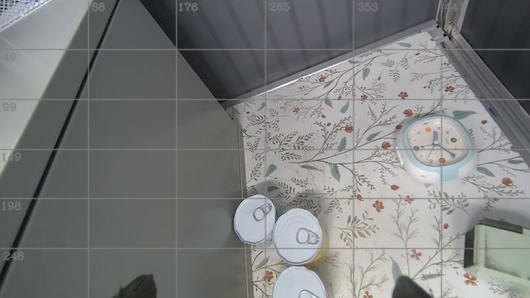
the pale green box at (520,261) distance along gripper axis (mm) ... 118
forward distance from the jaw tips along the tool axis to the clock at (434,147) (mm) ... 272
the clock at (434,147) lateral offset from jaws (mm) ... 253 to the right
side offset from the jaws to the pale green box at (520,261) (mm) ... 269 to the right
